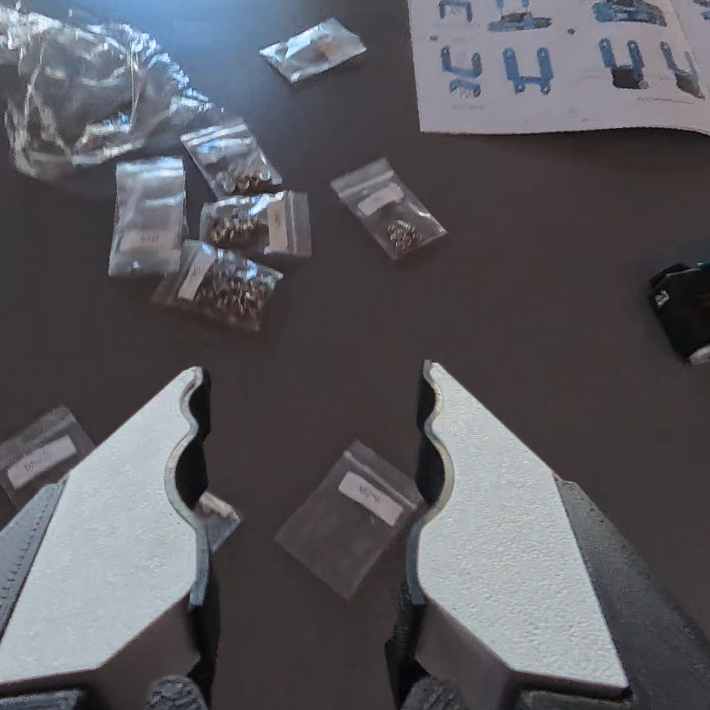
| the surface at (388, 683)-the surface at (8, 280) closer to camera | the surface at (388, 683) |
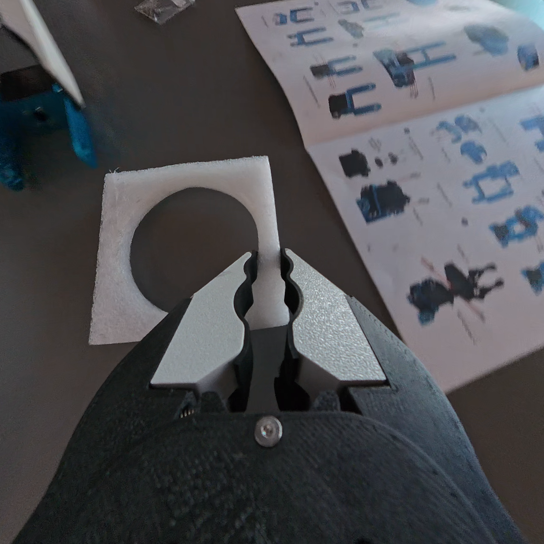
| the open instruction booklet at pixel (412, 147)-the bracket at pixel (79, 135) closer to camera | the bracket |
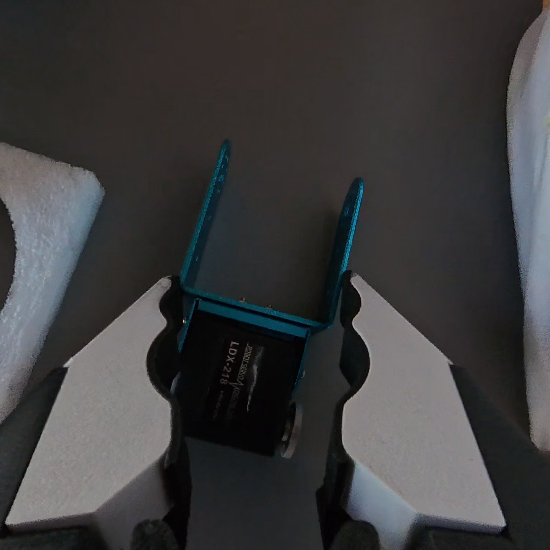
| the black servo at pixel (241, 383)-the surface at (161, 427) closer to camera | the surface at (161, 427) |
